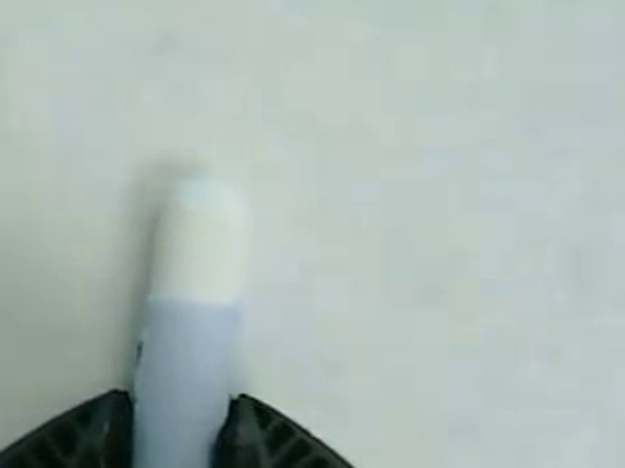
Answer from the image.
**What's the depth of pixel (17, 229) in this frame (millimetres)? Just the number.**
122

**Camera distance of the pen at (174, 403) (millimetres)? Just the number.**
126

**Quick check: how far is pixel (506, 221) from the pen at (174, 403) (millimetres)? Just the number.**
52

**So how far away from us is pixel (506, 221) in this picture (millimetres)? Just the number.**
133

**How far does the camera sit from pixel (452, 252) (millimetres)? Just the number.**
132

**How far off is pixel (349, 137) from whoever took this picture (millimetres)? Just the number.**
128

